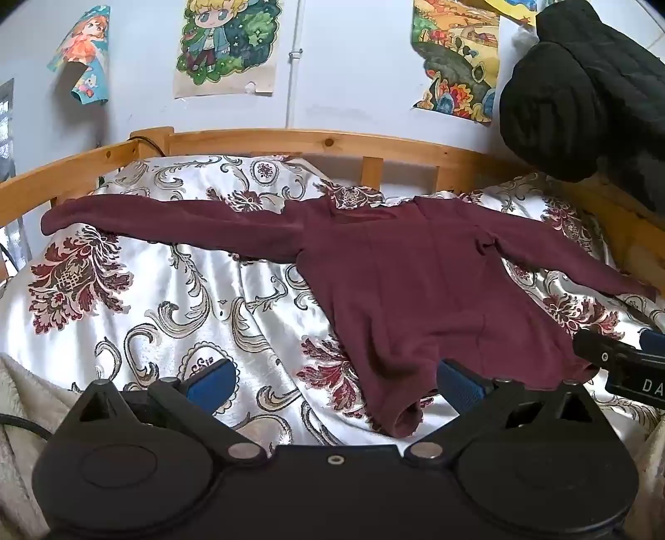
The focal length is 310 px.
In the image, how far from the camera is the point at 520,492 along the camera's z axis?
0.041 meters

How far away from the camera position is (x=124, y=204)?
0.354 meters

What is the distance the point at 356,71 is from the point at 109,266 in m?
0.685

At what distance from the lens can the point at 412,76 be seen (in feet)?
2.105

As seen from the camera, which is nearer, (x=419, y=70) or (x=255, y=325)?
(x=255, y=325)

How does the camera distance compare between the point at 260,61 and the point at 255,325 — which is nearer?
the point at 255,325

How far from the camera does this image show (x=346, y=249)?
1.637 feet

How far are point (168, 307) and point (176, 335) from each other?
0.133 feet

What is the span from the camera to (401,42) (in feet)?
1.940

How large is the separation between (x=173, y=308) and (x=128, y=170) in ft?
1.189

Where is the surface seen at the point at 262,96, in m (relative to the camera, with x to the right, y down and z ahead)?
(-0.177, -0.462, 0.643)

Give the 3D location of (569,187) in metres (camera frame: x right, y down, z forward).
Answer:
(0.596, -0.253, 0.595)

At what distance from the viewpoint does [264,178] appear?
590 mm

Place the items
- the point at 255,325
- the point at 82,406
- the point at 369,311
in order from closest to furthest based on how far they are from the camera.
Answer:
the point at 82,406 → the point at 255,325 → the point at 369,311

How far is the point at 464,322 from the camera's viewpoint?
356mm

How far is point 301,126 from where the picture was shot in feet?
2.279

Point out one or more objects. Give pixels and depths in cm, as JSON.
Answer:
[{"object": "floral bedspread", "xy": [166, 299], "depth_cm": 32.1}, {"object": "maroon shirt", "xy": [416, 291], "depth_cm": 44.7}]

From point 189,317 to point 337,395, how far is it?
0.593ft
